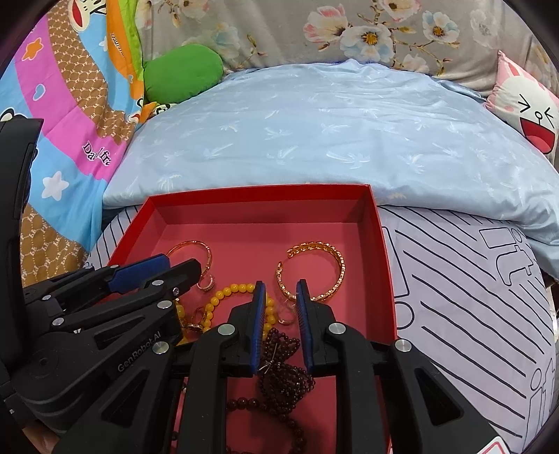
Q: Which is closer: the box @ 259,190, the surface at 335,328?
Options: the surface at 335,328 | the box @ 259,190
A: the surface at 335,328
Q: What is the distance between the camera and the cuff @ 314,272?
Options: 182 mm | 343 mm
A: 182 mm
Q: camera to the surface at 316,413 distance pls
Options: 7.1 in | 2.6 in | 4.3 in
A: 4.3 in
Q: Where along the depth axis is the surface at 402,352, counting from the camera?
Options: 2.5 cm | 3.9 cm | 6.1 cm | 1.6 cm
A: 6.1 cm
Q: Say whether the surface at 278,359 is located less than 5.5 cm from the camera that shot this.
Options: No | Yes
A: No
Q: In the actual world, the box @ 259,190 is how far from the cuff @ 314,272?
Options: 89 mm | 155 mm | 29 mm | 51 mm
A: 89 mm
